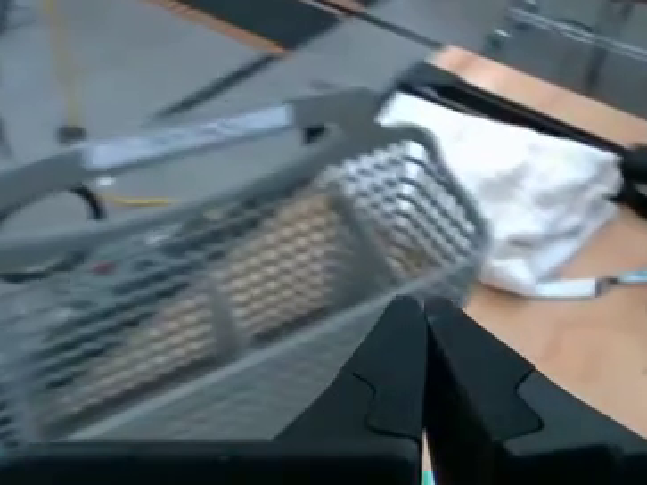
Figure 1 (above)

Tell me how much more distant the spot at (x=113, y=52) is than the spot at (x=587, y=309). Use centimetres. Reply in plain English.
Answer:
Close to 174.5 cm.
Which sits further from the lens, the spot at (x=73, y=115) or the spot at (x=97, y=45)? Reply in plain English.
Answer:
I'd go with the spot at (x=97, y=45).
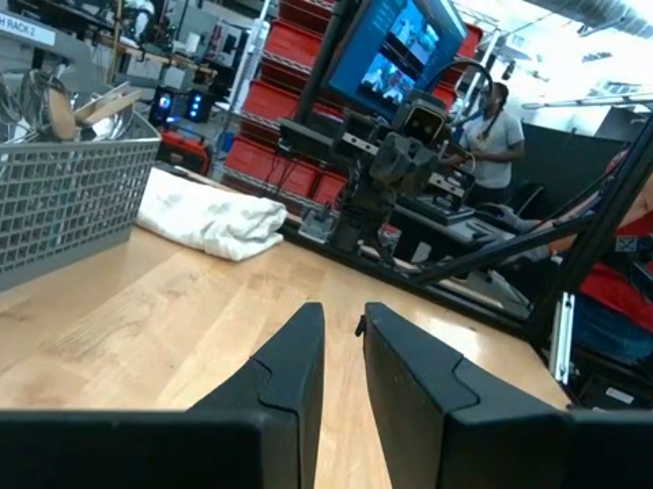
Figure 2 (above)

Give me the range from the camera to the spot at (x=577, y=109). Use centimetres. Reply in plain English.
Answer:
489.6 cm, roughly.
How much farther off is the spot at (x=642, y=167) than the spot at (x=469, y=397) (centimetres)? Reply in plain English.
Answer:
63.3 cm behind.
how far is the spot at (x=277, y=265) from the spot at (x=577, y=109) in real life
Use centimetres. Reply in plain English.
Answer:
Roughly 529.7 cm.
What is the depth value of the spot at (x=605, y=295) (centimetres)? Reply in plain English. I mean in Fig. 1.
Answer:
Roughly 47.8 cm.
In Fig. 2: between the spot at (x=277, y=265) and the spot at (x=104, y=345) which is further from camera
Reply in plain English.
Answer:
The spot at (x=277, y=265) is the more distant one.
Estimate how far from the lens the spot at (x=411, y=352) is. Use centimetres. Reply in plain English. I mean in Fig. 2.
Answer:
Looks like 7.7 cm.
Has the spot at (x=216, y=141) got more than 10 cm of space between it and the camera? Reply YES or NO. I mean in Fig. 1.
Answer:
YES
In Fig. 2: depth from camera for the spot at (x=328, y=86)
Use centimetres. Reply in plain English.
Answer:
The spot at (x=328, y=86) sits about 119.6 cm away.
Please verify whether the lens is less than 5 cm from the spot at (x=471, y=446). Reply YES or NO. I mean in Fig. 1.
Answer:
NO
